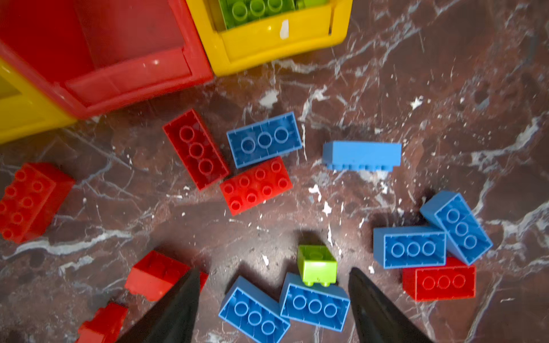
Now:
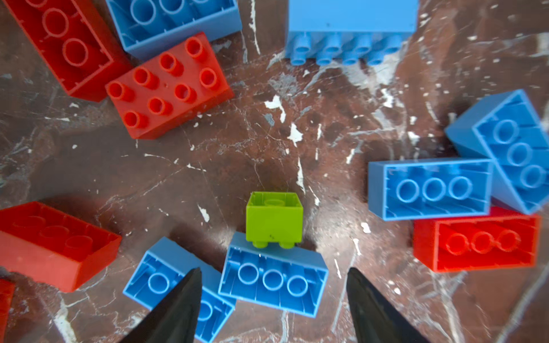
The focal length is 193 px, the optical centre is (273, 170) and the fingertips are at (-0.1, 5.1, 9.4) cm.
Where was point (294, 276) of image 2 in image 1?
[328, 304]
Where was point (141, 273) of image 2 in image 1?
[230, 302]
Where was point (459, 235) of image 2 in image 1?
[430, 278]
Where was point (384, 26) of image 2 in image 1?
[383, 163]
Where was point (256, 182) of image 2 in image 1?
[300, 239]
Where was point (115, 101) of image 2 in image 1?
[227, 195]
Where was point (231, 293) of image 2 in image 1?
[288, 315]
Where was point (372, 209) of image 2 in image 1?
[376, 258]
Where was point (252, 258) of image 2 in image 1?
[302, 292]
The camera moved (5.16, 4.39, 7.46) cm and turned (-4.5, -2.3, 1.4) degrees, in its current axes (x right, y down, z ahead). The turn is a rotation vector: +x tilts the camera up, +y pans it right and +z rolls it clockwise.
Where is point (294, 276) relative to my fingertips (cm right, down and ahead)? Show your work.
Match in image 1: (328, 304)
Lens distortion: small
With the camera's turn undone = (328, 304) rotated by (4.5, 2.3, -1.4) degrees = (337, 283)
Parallax in x = 337 − 294 = 43 px
Pixels from centre = 337 − 273 = 64 px
Depth = (focal length × move right − pixels from centre × move ahead) ÷ parallax = (193 × 5.16 − 64 × 7.46) ÷ 43 = (995.88 − 477.44) ÷ 43 = 518.44 ÷ 43 = 12.1 cm
Right of the camera ≈ 1.3 cm
Down from the camera ≈ 6.2 cm
From the fingertips = (right, down, depth) − fingertips = (1.3, 6.2, 12.1) − (-0.1, 5.1, 9.4) = (1.4, 1.1, 2.7) cm
If I closed now, would that point be between the fingertips? no
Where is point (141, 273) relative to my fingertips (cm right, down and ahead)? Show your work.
Match in image 1: (230, 302)
Lens distortion: small
With the camera's turn undone = (230, 302) rotated by (4.5, 2.3, -1.4) degrees = (243, 281)
Parallax in x = 243 − 141 = 102 px
Pixels from centre = 243 − 273 = -30 px
Depth = (focal length × move right − pixels from centre × move ahead) ÷ parallax = (193 × 5.16 − (-30) × 7.46) ÷ 102 = (995.88 − (-223.8)) ÷ 102 = 1219.68 ÷ 102 = 12.0 cm
Right of the camera ≈ -8.2 cm
Down from the camera ≈ 6.0 cm
From the fingertips = (right, down, depth) − fingertips = (-8.2, 6.0, 12.0) − (-0.1, 5.1, 9.4) = (-8.1, 0.9, 2.6) cm
If I closed now, would that point be between the fingertips? no
